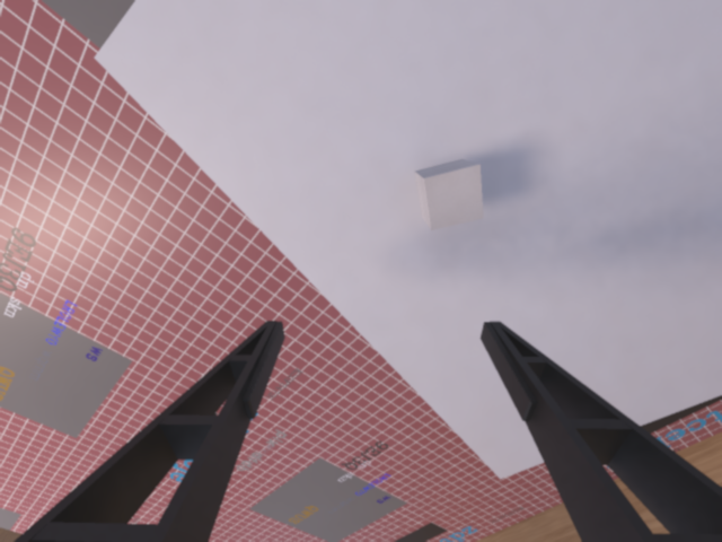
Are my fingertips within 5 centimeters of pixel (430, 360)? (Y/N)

N

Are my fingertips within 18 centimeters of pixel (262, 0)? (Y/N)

Y

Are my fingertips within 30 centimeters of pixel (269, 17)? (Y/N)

Y

